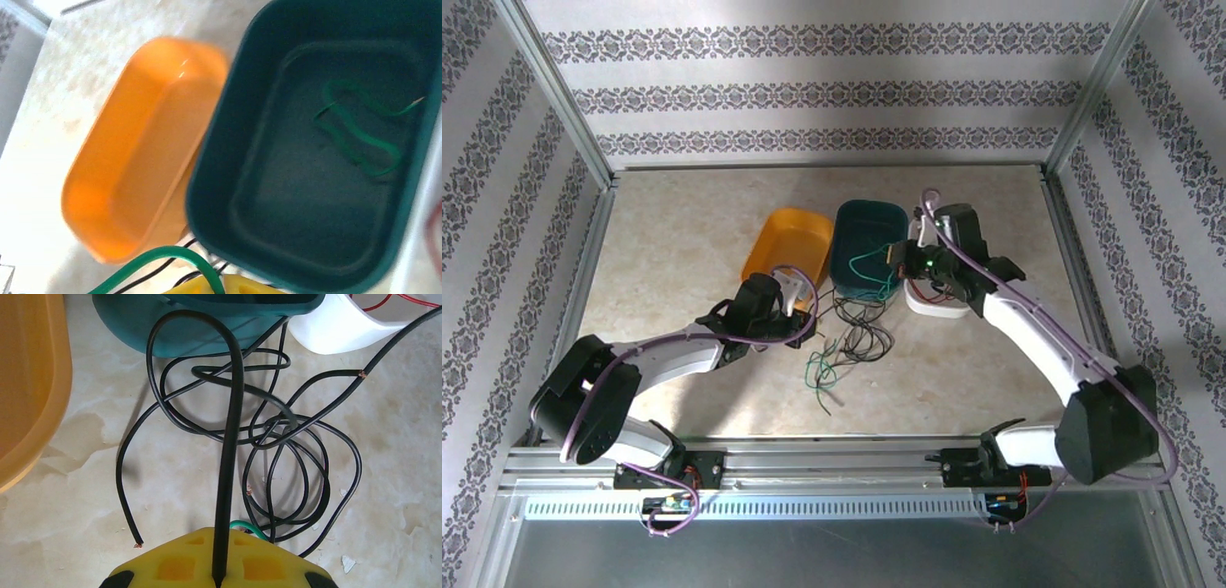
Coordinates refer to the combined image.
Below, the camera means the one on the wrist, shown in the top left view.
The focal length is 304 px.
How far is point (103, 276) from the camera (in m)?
0.378
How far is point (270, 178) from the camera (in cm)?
29.7
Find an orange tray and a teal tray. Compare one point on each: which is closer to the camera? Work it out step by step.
Orange tray: pixel (139, 158), depth ≈ 40.1 cm
Teal tray: pixel (209, 181), depth ≈ 27.8 cm
Compare the depths: 27.8 < 40.1
Answer: teal tray
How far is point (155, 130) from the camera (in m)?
0.401
